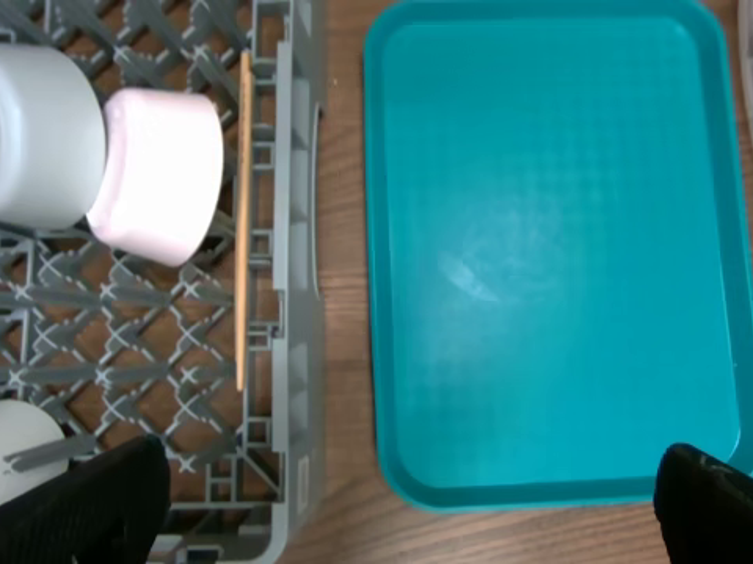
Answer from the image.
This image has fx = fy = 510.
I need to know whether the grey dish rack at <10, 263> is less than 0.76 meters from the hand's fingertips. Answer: Yes
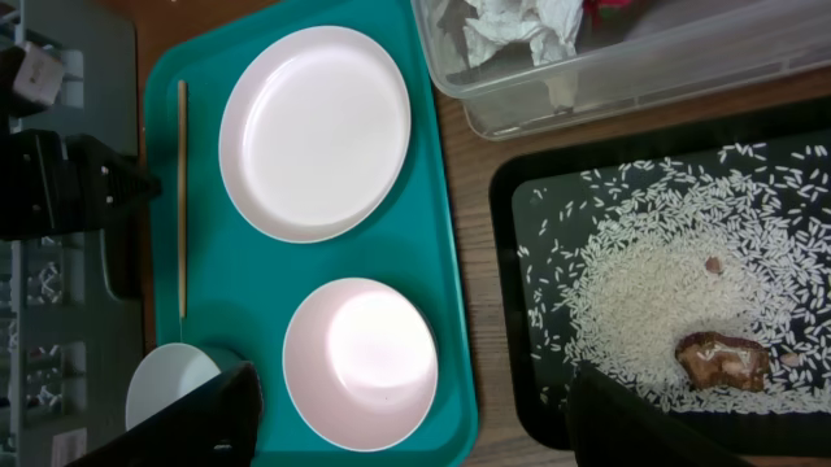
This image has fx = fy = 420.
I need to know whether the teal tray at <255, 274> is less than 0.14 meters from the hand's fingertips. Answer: No
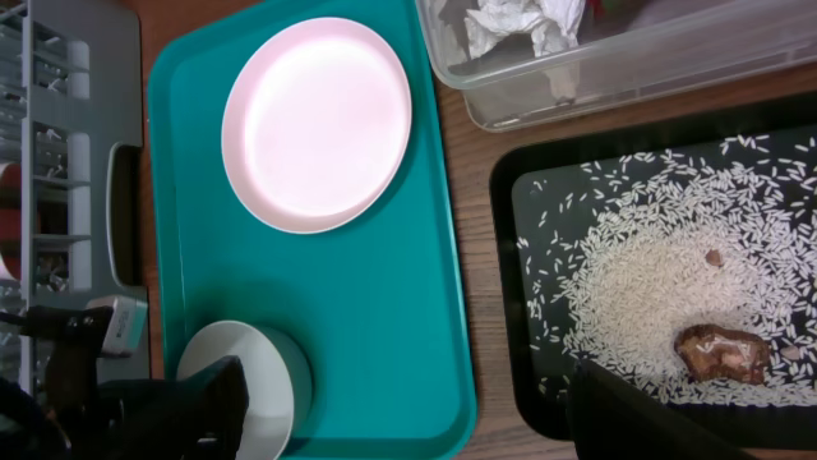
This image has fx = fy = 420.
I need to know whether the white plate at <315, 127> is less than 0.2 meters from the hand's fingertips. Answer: No
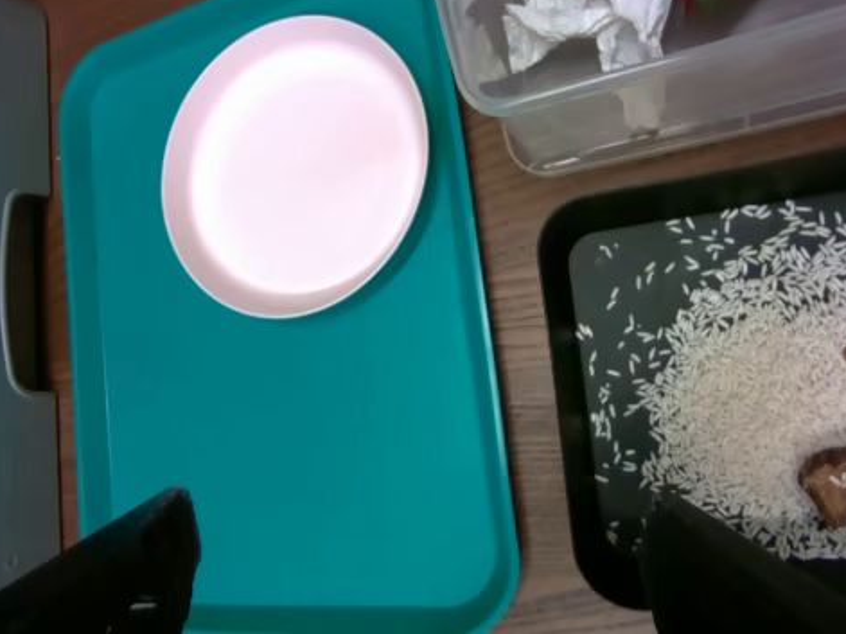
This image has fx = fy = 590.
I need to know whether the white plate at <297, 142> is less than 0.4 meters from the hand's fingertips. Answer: Yes
